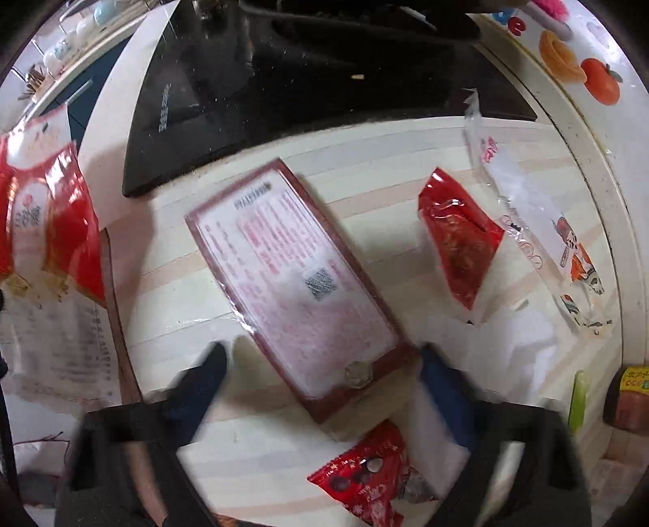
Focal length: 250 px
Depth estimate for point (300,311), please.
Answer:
approximately 9.4 cm
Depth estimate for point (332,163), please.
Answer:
approximately 10.7 cm
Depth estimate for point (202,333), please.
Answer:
approximately 9.6 cm
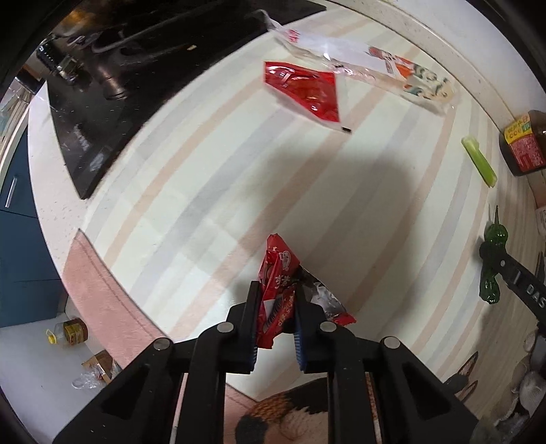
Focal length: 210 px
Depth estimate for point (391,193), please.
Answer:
approximately 14.0 cm
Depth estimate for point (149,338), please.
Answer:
approximately 12.9 cm
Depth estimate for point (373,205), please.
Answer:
approximately 13.9 cm
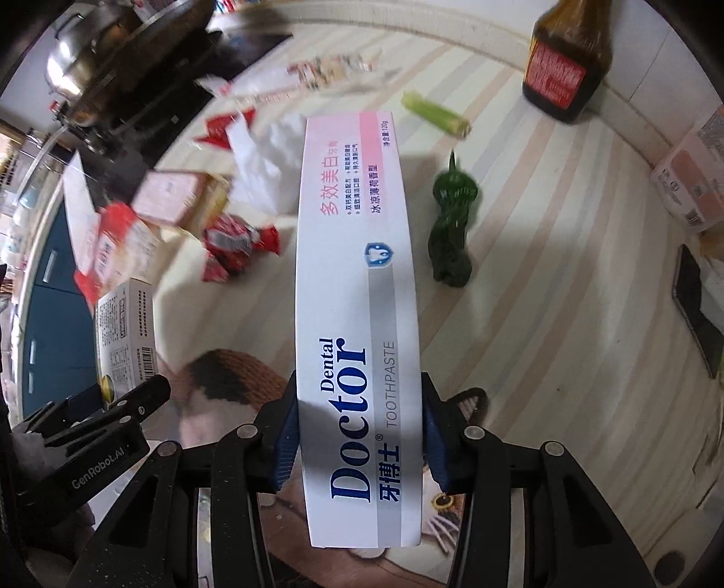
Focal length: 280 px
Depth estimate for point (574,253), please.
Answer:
approximately 14.2 cm
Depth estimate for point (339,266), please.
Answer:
approximately 9.9 cm
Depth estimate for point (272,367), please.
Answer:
approximately 17.3 cm
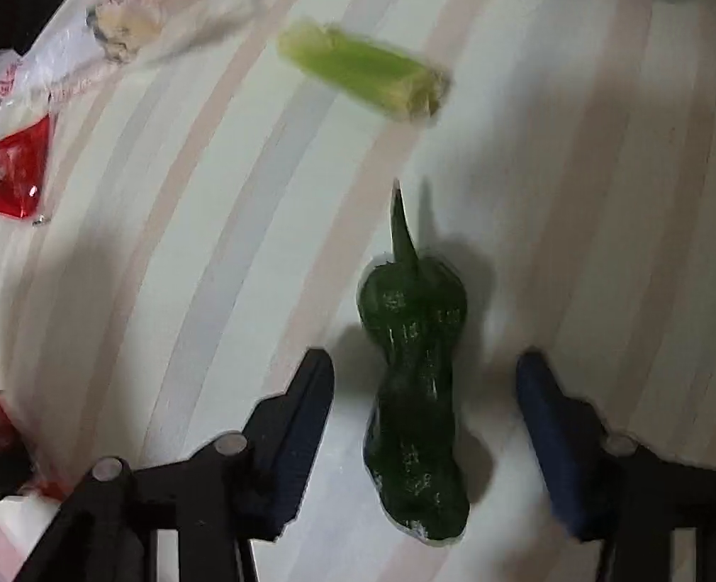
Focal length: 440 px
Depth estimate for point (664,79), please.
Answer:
approximately 10.6 cm
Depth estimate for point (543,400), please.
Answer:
approximately 8.5 cm
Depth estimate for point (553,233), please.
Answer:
approximately 11.3 cm
